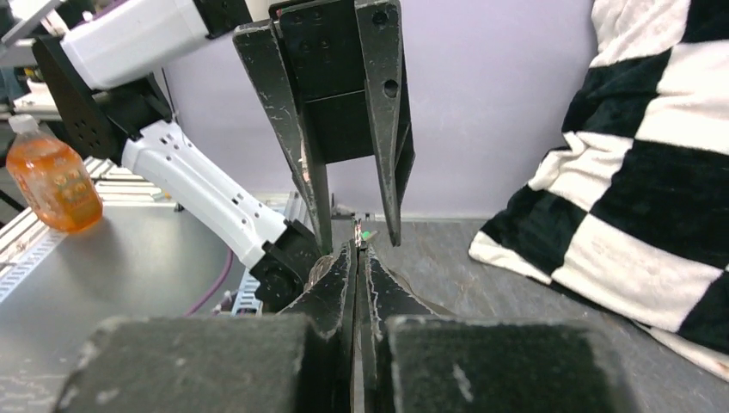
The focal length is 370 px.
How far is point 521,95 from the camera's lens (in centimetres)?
66.6

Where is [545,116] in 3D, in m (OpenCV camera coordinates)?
(0.340, -0.169, 0.688)

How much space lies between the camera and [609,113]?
0.539 meters

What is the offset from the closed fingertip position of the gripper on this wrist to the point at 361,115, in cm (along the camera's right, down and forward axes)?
(0.1, -7.3, 7.9)

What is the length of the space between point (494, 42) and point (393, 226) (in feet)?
1.794

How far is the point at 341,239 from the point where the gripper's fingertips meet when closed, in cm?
53.2

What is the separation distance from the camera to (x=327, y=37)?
192 millimetres

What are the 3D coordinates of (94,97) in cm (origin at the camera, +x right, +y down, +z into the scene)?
(-27.3, -11.2, 37.5)

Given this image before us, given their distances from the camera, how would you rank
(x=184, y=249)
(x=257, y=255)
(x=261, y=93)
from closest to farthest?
(x=261, y=93) → (x=257, y=255) → (x=184, y=249)

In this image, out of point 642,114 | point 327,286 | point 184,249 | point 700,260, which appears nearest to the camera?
point 327,286

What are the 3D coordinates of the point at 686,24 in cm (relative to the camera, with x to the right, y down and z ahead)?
(40.8, -23.1, 46.5)

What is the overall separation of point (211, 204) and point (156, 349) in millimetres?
424

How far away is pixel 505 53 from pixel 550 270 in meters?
0.367

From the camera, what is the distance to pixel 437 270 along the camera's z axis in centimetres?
62.0

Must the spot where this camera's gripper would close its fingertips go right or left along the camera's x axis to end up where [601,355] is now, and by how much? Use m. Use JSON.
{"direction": "right", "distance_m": 0.022}

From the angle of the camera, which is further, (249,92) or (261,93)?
(249,92)

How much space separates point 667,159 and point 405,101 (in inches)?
17.58

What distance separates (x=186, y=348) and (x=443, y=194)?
78.1 centimetres

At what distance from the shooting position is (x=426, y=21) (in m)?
0.601

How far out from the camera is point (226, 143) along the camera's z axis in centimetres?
72.4

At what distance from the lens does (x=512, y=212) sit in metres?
0.661

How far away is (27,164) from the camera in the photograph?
57.6cm

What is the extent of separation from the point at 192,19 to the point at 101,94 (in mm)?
167

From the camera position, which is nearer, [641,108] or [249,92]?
[641,108]

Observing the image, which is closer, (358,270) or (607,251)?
(358,270)

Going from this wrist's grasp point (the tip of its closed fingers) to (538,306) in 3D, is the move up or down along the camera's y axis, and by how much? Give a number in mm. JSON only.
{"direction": "down", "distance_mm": 134}

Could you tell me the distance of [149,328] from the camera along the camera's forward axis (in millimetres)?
33
